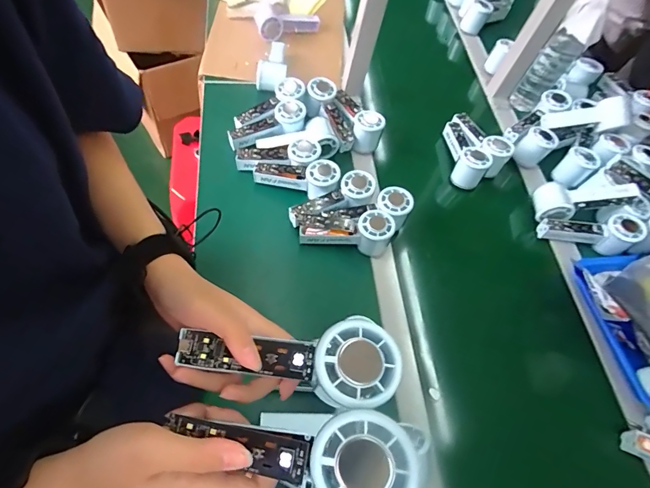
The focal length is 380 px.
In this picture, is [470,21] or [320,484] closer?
[320,484]

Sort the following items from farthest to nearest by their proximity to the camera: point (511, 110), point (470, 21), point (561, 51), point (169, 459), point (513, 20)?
point (513, 20) → point (470, 21) → point (511, 110) → point (561, 51) → point (169, 459)

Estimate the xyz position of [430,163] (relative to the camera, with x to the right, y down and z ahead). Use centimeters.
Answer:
(47.1, -36.3, 188.0)

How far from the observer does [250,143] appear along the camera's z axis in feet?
2.397

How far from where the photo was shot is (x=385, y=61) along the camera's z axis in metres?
1.784

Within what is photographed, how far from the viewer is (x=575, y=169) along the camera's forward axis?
797mm

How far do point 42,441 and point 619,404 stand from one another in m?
0.746

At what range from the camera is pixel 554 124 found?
838mm

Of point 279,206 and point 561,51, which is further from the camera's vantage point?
point 561,51

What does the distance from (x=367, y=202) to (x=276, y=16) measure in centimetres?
53.3

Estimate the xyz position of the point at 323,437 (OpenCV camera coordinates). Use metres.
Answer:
(-0.002, 0.111, 0.213)

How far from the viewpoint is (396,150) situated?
1.925 m

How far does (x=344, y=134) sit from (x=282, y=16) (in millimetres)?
361

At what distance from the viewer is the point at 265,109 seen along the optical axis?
0.748m

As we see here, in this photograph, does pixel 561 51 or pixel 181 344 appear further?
pixel 561 51

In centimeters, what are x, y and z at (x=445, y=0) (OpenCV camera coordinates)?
(30.7, -63.4, 111.5)

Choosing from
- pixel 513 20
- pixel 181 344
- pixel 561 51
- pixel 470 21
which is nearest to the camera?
pixel 181 344

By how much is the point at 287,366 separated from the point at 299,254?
1.565 ft

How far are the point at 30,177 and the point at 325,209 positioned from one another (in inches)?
19.28

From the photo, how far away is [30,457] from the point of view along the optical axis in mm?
229

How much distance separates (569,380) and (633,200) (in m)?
0.326

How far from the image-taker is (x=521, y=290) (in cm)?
79.5

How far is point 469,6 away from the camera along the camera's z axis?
1048mm
